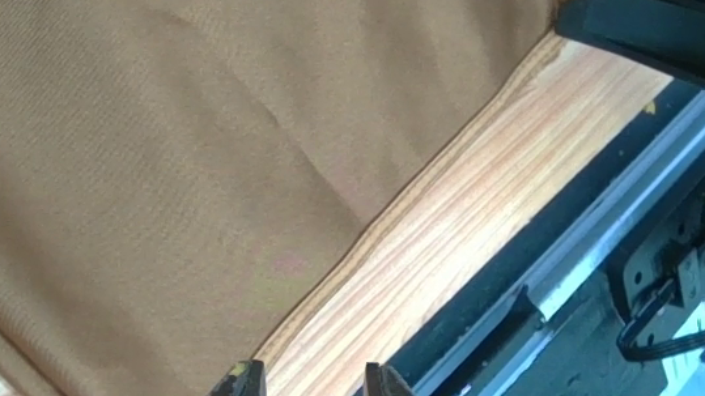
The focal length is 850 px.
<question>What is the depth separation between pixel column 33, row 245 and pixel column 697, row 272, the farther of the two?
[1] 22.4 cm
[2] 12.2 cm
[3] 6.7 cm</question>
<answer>[1]</answer>
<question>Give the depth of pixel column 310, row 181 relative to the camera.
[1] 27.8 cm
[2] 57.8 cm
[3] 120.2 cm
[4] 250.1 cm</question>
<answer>[1]</answer>
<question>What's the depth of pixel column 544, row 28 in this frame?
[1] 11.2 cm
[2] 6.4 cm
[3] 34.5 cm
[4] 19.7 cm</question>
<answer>[3]</answer>
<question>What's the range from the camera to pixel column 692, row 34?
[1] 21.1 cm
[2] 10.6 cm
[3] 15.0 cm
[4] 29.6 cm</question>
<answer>[4]</answer>
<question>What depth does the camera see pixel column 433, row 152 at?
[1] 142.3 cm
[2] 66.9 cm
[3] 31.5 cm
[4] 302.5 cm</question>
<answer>[3]</answer>
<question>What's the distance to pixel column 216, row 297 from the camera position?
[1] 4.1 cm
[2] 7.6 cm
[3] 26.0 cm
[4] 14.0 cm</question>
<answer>[3]</answer>
